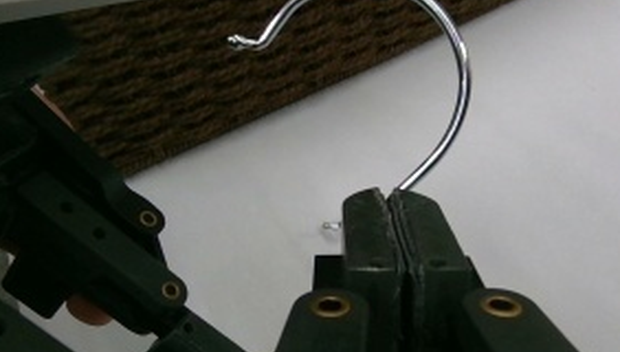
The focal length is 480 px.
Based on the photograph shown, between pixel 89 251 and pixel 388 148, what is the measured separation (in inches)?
7.07

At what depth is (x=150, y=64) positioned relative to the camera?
24.3 centimetres

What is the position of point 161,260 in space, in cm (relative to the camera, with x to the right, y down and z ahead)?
(-4.4, 2.6, 14.6)

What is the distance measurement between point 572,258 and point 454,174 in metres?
0.07

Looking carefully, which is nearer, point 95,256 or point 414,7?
point 95,256

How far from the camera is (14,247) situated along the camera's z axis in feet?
0.43

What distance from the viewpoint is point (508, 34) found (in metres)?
0.32

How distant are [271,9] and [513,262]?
0.17 m

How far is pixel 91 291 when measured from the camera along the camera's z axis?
0.445ft

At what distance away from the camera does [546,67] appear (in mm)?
292

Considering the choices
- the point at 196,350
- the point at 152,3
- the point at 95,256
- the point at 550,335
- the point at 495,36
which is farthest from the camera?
the point at 495,36

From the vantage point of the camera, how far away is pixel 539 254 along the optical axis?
217 mm

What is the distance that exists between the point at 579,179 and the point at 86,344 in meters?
0.26

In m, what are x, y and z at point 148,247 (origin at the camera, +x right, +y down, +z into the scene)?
(-0.047, 0.021, 0.142)

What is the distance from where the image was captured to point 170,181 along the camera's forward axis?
28.0 cm

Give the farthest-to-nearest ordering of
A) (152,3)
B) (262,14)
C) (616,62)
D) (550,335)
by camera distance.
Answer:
(616,62)
(262,14)
(152,3)
(550,335)

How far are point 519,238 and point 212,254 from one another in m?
0.15

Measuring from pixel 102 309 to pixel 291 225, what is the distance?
12.4 cm

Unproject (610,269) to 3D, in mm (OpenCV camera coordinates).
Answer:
(137, 43, 206)

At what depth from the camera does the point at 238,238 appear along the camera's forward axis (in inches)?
9.80

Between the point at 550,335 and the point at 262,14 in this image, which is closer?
the point at 550,335

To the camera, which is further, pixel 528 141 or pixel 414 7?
pixel 414 7

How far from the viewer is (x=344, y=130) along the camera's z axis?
11.19 inches
